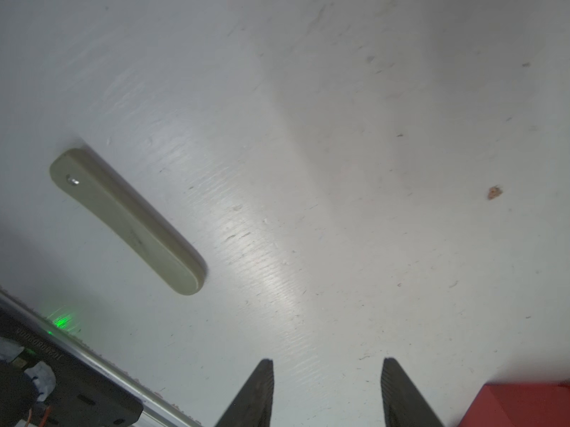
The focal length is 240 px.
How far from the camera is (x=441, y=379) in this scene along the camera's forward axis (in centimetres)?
23.7

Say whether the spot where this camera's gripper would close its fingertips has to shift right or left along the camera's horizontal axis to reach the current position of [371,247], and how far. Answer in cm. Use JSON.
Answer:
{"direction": "right", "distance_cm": 5.6}

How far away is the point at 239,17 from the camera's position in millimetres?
125

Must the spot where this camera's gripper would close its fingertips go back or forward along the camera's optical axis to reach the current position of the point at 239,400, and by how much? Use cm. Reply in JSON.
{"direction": "back", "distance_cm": 2.3}

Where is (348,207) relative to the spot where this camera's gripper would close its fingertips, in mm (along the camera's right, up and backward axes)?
(35, 58, -69)

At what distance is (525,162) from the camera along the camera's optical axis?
155 mm

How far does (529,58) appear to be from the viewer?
13.3cm

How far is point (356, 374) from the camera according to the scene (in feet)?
0.74

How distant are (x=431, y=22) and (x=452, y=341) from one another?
249 millimetres

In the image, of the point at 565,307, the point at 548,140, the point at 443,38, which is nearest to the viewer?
the point at 443,38

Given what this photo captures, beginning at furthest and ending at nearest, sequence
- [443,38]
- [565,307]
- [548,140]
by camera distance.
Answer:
[565,307] → [548,140] → [443,38]

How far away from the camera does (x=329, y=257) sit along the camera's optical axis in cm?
17.6

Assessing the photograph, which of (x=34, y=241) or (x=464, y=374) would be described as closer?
(x=34, y=241)

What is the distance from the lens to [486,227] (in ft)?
0.57

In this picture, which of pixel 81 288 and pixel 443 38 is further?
pixel 81 288

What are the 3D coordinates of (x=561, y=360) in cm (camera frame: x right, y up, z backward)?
(31.5, -15.7, -23.5)

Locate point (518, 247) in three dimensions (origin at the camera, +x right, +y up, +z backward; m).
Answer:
(0.195, -0.026, -0.181)

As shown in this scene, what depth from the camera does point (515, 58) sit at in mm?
133

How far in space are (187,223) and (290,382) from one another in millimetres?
174

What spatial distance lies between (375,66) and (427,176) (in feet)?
0.25

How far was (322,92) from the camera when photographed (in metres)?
0.14

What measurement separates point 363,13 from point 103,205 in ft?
0.57

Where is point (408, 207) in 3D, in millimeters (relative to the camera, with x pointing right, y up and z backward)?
(89, 4, -164)

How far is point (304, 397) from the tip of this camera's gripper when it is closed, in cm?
18.9

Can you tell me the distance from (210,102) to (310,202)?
8.0 centimetres

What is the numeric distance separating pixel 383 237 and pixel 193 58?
6.16 inches

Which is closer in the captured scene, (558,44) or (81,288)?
(558,44)
